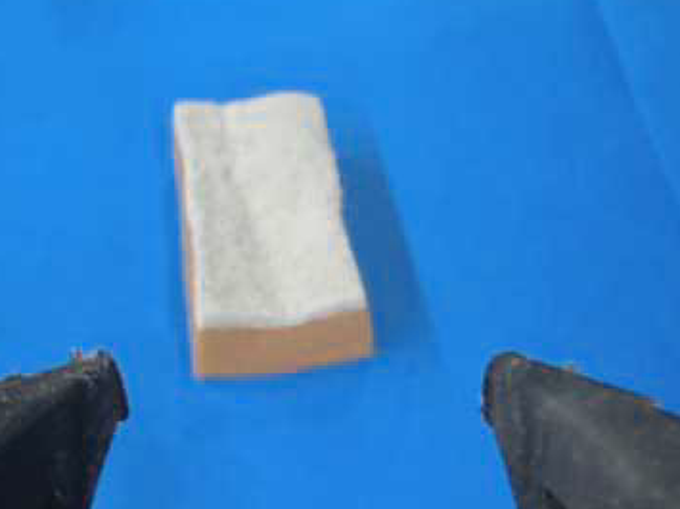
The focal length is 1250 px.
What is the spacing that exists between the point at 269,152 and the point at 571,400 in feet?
1.074

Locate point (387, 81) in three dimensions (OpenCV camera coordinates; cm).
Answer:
(2.0, -7.1, 51.4)

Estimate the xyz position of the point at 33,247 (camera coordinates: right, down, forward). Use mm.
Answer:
(-110, -2, 448)

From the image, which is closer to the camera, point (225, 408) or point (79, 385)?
point (79, 385)

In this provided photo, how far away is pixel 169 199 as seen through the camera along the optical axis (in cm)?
46.5

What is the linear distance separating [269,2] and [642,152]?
0.572 ft

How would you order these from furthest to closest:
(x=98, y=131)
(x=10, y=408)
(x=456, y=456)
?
(x=98, y=131) → (x=456, y=456) → (x=10, y=408)

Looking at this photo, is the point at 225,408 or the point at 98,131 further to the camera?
the point at 98,131

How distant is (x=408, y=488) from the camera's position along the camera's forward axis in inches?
15.05

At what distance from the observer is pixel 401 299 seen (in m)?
0.434

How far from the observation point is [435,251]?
1.477 feet

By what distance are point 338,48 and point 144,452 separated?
0.212 metres

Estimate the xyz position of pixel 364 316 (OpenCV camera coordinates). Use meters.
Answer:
(0.008, 0.020, 0.401)

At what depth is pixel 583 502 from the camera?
0.116 metres

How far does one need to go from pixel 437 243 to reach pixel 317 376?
0.074m

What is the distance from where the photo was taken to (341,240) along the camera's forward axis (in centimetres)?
41.6

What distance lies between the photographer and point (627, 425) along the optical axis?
11.3 centimetres

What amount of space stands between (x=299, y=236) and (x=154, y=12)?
0.172 m

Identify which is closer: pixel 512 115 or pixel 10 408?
pixel 10 408

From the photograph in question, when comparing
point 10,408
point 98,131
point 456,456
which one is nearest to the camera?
point 10,408

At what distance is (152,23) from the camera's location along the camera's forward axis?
1.762ft

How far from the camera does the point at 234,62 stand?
1.707 feet

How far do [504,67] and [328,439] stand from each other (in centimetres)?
19.9
